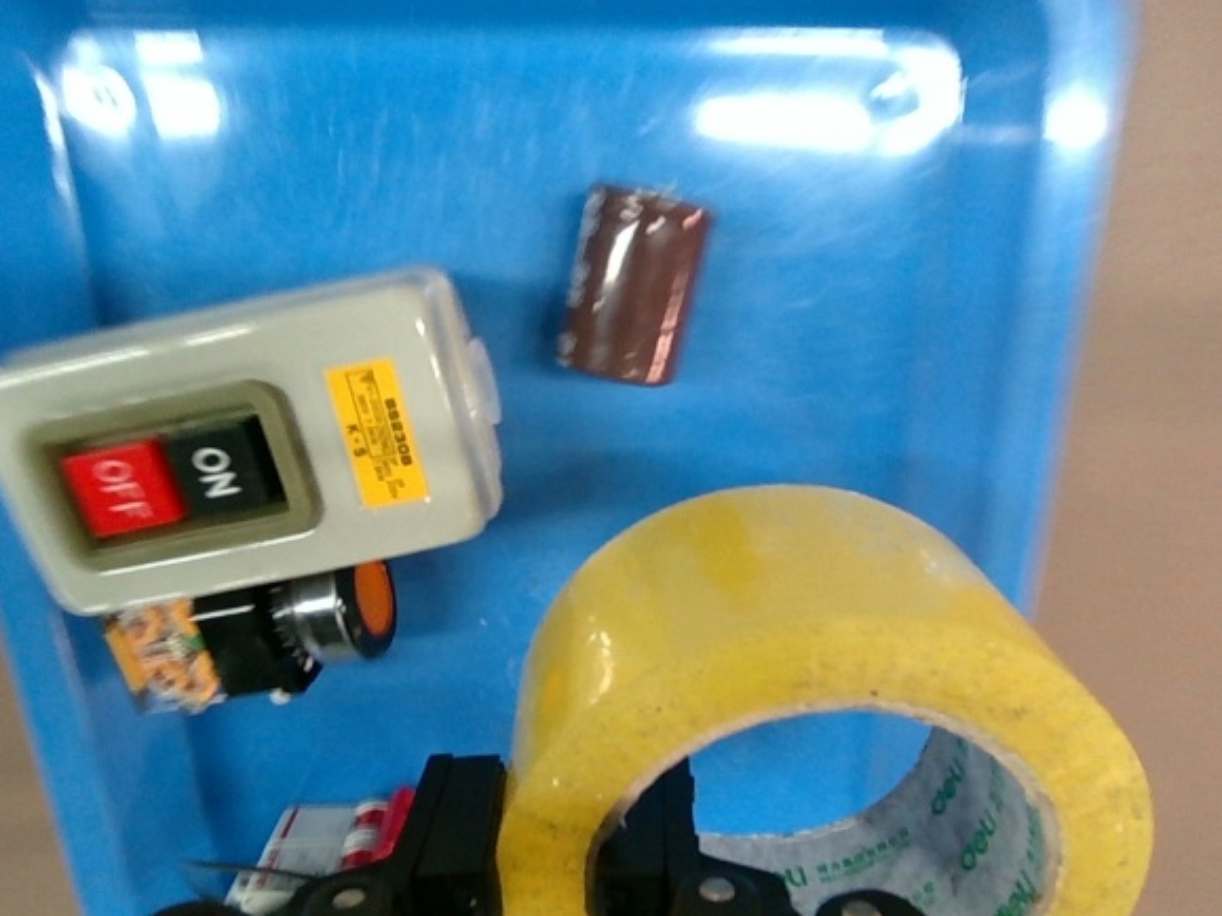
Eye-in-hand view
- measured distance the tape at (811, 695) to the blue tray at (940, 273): 14.3 centimeters
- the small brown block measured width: 2.8 centimeters
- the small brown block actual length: 4.2 centimeters
